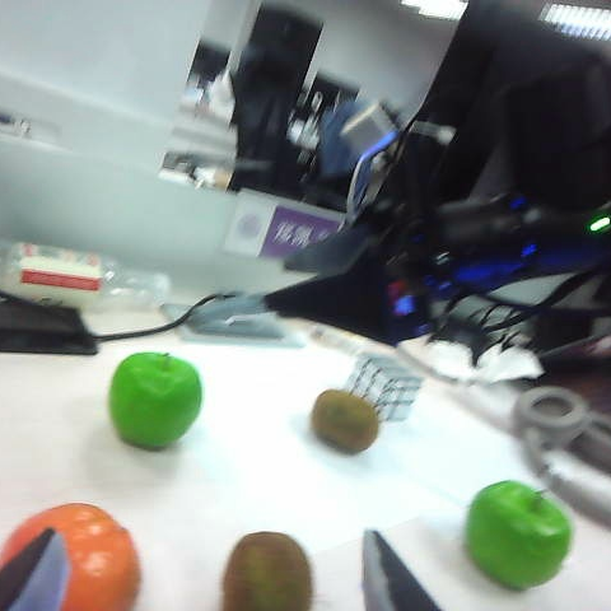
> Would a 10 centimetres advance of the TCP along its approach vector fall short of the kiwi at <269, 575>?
yep
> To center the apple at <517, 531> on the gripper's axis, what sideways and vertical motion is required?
The alignment correction needed for the apple at <517, 531> in the end effector's frame is 20.2 centimetres to the right and 29.4 centimetres down.
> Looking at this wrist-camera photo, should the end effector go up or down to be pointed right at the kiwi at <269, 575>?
Nudge it down.
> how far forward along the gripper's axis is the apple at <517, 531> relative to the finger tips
I'd say 24.9 centimetres.
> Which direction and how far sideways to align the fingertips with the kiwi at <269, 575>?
0.9 centimetres to the right to line up with the kiwi at <269, 575>.
